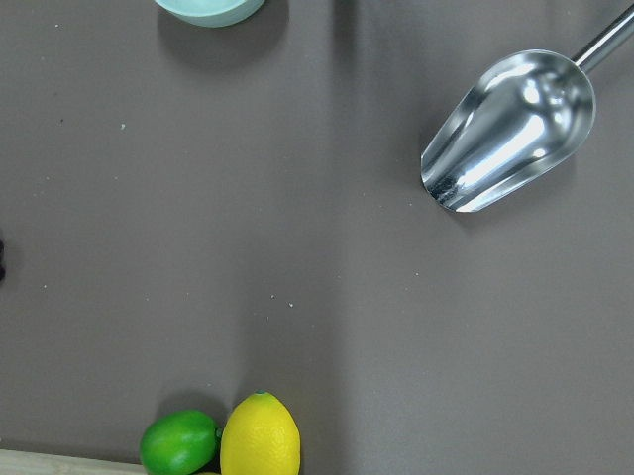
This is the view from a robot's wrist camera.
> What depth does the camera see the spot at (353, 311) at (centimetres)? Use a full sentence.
Relative to the camera, the spot at (353, 311) sits at a depth of 42.0 centimeters.
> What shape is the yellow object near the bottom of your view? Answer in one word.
Oval
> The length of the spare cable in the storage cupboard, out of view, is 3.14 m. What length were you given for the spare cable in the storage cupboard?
The spare cable's length was given as 3.14 m.
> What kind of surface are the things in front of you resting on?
They are resting on a plain, dark grey flat surface.
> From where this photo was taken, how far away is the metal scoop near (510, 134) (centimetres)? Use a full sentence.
The metal scoop near (510, 134) is at a depth of 38.8 centimeters.
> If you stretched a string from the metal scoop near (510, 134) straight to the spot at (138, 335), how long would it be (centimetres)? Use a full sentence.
The distance of the metal scoop near (510, 134) from the spot at (138, 335) is about 38.8 centimeters.
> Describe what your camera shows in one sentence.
A shiny metal scoop lies at the upper right of a grey surface, with a green fruit and a yellow lemon at the bottom and part of a light teal object at the top edge.
